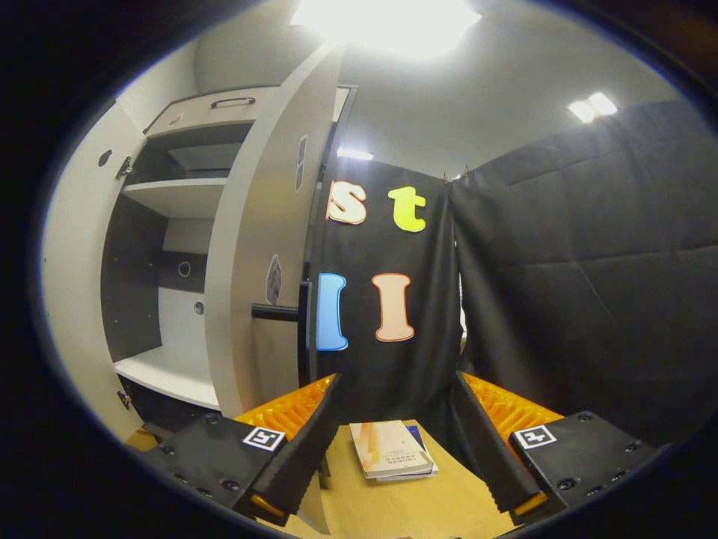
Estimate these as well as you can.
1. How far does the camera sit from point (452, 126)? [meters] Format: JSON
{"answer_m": 1.650}
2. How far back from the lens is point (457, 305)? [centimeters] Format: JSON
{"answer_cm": 103.0}
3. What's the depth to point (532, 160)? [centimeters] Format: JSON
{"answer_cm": 68.7}
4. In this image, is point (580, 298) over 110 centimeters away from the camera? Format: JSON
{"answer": false}
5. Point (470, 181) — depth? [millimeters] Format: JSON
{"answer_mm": 1059}
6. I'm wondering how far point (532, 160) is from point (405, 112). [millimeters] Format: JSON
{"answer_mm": 1499}
